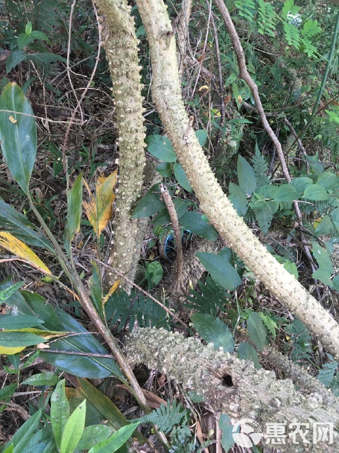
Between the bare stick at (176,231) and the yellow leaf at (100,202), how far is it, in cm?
About 20.2 cm, straight-line.
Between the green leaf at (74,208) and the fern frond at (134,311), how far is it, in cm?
About 30.3 cm, straight-line.
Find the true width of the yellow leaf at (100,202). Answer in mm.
I'd estimate 70 mm.
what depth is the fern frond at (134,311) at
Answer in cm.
90.7 cm.
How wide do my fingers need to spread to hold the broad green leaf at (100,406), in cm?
About 5.6 cm, judging by the image.
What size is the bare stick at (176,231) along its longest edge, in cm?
Looks like 27.1 cm.
